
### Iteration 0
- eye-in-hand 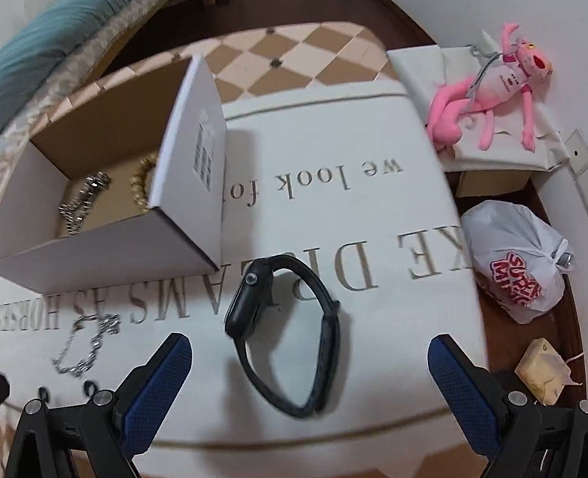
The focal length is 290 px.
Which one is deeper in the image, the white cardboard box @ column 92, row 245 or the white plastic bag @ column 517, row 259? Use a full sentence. Depth comparison of the white plastic bag @ column 517, row 259 and the white cardboard box @ column 92, row 245: the farther is the white plastic bag.

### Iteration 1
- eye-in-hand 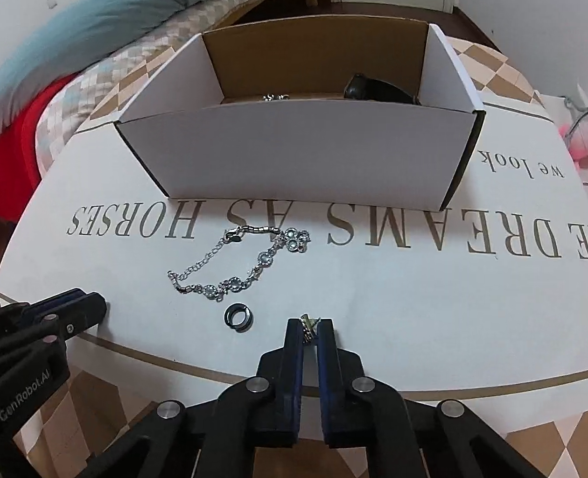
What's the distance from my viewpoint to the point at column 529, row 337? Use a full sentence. Judging by eye, the point at column 529, row 337 is 105 millimeters from the camera.
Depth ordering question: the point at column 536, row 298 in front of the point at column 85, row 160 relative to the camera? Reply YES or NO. YES
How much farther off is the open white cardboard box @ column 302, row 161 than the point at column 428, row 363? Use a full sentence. Compared with the point at column 428, row 363, the open white cardboard box @ column 302, row 161 is farther from the lens by 25 millimeters.
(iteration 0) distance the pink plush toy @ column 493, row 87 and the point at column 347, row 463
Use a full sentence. In the real scene, the pink plush toy @ column 493, row 87 and the point at column 347, row 463 are separated by 726 millimeters, point to point.
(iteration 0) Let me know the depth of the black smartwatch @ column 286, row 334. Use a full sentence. The camera is separated from the black smartwatch @ column 286, row 334 by 142 millimeters.
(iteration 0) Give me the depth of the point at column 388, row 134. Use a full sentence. The distance from the camera to the point at column 388, row 134 is 190 millimeters.
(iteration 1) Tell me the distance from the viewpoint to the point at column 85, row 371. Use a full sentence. The point at column 85, row 371 has a depth from the camera of 133 millimeters.
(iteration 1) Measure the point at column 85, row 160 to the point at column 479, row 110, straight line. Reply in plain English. Straight-line distance, the point at column 85, row 160 to the point at column 479, row 110: 340 millimeters.
